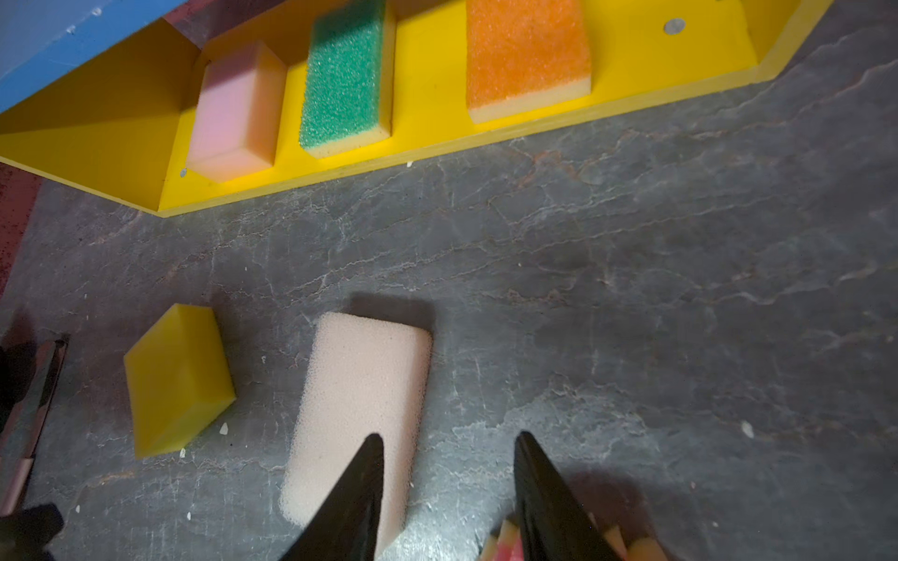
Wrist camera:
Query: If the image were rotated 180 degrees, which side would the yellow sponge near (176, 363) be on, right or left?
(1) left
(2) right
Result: 2
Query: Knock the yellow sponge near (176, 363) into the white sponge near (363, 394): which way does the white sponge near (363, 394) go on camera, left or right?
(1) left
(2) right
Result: 2
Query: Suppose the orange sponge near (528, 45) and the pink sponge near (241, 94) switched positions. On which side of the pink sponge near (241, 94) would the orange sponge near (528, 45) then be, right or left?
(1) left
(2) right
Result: 1
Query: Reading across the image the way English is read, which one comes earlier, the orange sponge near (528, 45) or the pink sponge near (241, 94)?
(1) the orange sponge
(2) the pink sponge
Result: 2
